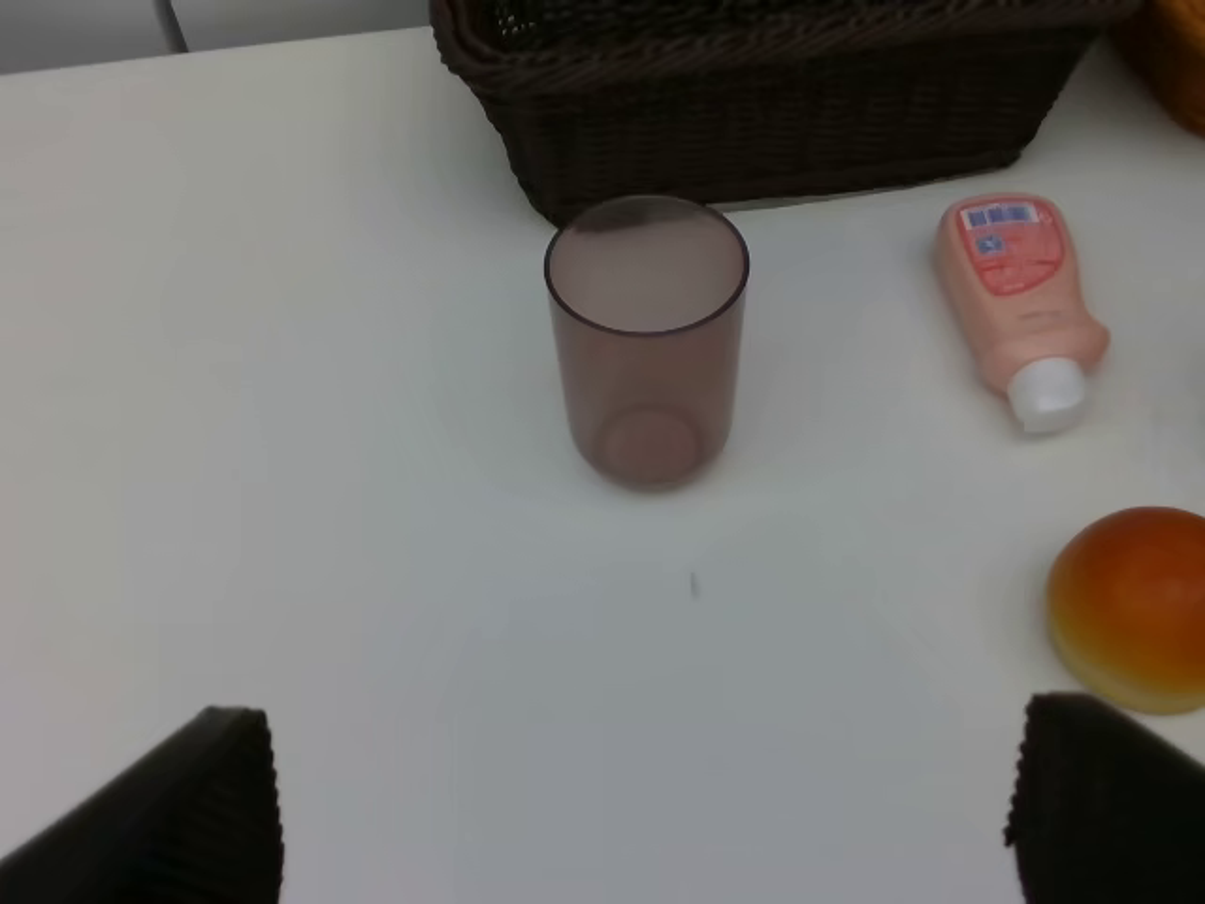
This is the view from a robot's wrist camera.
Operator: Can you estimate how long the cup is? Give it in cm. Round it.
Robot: 11 centimeters.
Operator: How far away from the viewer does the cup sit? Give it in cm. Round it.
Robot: 36 centimeters.
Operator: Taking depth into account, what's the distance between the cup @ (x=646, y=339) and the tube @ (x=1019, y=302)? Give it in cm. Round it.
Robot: 17 centimeters.
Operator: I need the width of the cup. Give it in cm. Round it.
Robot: 6 centimeters.
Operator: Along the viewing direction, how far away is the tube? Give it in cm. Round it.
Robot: 44 centimeters.
